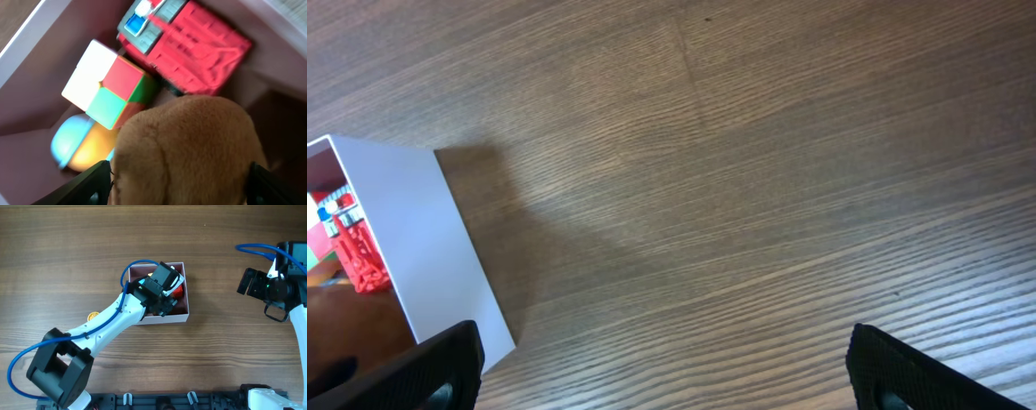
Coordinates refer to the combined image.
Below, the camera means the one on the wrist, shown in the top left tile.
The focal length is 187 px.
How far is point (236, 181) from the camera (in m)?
0.083
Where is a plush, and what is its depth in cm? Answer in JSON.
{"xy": [183, 132], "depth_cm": 8.7}
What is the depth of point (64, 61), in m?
0.147
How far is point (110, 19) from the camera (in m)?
0.152
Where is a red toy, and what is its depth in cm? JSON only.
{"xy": [195, 52], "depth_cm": 11.2}
